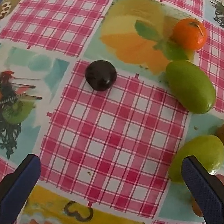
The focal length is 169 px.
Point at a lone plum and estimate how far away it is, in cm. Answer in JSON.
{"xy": [100, 74], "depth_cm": 13.7}
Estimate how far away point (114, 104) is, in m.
0.15
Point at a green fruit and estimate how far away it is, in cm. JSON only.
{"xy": [200, 154], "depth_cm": 11.4}
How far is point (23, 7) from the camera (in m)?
0.18
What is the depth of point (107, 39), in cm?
16.8
